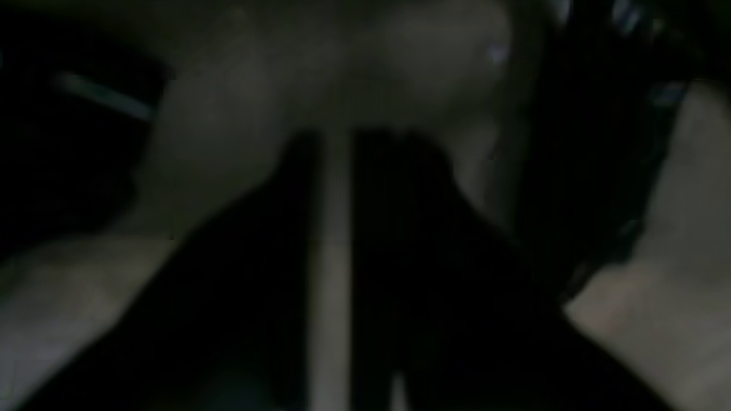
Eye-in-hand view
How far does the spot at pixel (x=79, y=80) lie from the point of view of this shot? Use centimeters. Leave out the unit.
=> 59.8
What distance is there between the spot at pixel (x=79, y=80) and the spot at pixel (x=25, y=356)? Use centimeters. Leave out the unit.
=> 44.2
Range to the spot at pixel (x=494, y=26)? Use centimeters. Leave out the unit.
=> 62.2
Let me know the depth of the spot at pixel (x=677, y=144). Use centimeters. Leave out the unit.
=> 69.4
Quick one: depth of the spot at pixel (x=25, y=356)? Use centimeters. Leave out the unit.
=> 85.9
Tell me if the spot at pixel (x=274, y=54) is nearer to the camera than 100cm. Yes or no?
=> yes
